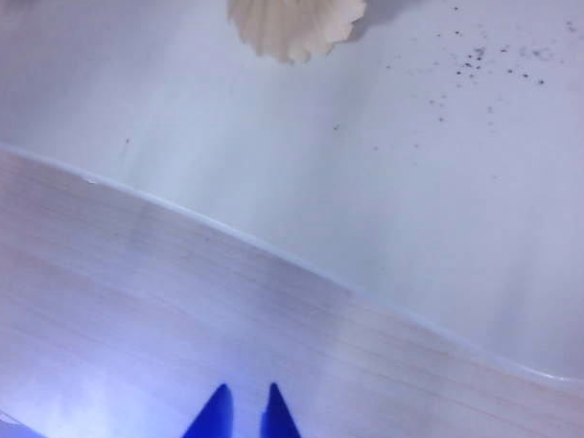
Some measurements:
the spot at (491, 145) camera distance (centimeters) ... 18
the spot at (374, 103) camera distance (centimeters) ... 20
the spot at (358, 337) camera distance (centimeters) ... 23
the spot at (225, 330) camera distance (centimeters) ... 25
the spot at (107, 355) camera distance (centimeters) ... 26
